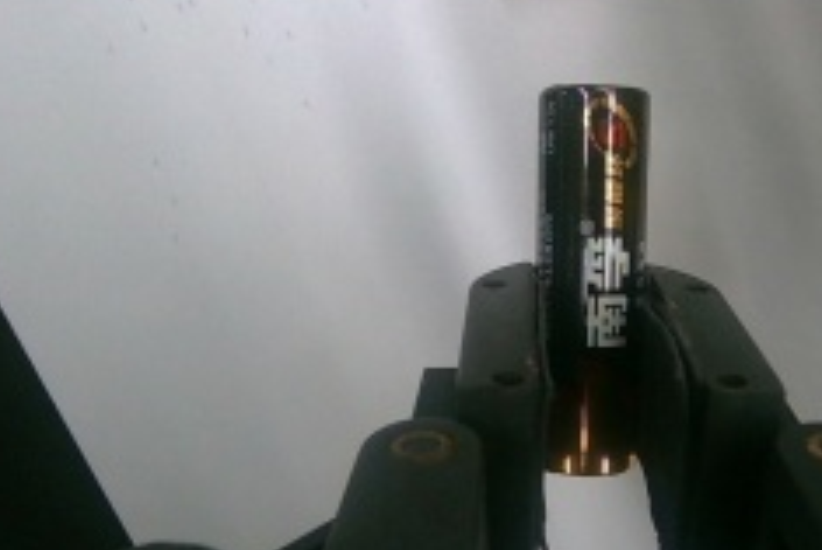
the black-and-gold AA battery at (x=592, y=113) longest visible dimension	0.052 metres.
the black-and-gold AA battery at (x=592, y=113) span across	0.014 metres.
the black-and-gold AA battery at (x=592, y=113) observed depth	0.097 metres.
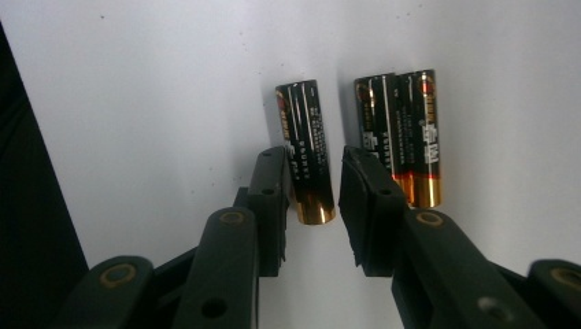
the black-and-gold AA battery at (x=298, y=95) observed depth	0.099 metres.
